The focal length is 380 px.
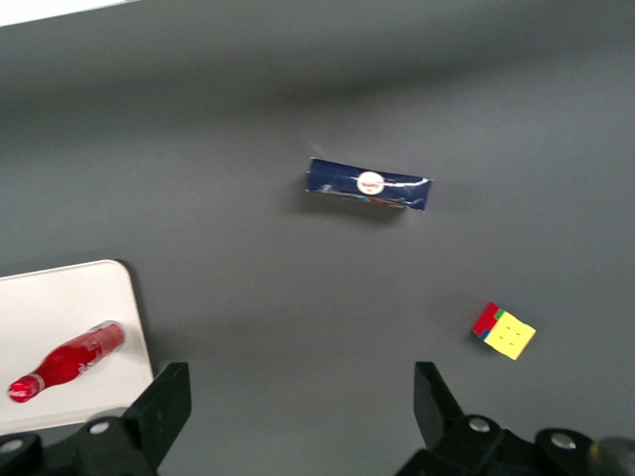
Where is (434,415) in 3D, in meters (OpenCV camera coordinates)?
(0.032, 0.051, 0.109)

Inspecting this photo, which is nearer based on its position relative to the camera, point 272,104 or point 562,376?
point 272,104

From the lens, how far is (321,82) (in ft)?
1.932

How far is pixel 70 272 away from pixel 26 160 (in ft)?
0.631

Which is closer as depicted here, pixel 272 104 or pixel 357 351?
pixel 272 104

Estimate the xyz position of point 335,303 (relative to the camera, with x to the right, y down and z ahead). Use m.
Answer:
(0.022, 0.107, 0.626)

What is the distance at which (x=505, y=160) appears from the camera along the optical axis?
23.51 inches

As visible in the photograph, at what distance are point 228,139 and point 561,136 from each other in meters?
0.520

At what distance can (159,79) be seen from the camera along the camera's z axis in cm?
59.1

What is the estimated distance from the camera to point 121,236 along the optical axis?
619 mm

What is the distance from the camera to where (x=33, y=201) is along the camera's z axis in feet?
2.016

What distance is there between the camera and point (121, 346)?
637 mm

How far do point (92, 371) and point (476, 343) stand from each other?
64.7cm

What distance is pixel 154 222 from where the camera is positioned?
616 millimetres

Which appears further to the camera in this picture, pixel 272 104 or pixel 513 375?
pixel 513 375

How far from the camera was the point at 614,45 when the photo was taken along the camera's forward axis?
0.577m

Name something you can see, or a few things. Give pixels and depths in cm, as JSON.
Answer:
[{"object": "tray", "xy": [60, 302], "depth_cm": 63.1}, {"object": "coke bottle", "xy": [64, 362], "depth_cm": 50.7}]

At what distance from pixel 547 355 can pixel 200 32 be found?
29.95 inches
